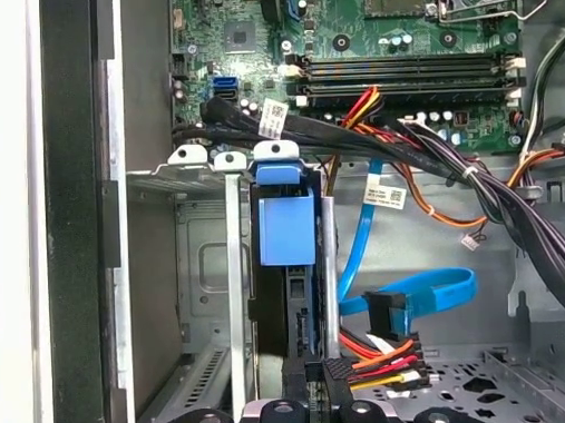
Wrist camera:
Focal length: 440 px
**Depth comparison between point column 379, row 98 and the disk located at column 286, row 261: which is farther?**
point column 379, row 98

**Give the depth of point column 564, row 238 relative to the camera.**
about 0.227m

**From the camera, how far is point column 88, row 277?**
about 0.155m

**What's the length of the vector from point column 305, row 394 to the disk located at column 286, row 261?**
about 0.053m

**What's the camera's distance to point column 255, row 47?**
about 0.310m

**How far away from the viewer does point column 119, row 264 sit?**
about 0.161m

